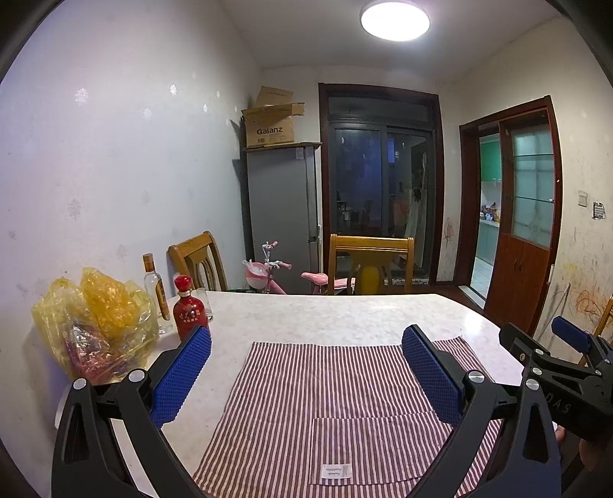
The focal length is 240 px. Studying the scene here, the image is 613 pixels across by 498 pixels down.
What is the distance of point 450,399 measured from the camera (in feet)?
0.213

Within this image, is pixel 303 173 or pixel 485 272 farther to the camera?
pixel 485 272

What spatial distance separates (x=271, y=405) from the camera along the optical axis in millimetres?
410

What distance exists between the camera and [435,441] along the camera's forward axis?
27.7 cm

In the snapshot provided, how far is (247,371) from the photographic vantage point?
50.8cm

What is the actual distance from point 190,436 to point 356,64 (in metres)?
3.287

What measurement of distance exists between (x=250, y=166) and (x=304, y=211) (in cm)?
60.6

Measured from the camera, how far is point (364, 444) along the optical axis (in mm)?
306

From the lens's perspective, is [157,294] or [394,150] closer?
[157,294]

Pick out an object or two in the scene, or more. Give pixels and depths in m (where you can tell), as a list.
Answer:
- marble table (326,318): 0.753 m
- clear bottle (155,291)
- striped red-and-white cloth (337,402): 0.413 m
- red bottle (190,308): 0.583 m
- grey fridge (282,211): 1.967 m
- crumpled yellow plastic bag (96,326)

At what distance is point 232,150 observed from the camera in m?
1.725

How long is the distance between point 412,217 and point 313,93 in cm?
201.2

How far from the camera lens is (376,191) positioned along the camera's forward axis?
272.0 centimetres

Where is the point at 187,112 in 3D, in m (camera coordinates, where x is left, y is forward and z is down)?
(0.652, 1.005, -0.812)

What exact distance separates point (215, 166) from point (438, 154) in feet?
8.271

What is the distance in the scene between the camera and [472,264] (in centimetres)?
264.9

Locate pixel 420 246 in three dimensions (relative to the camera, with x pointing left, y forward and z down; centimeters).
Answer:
(-156.9, 297.0, -16.4)

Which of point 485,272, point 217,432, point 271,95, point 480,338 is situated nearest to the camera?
point 217,432
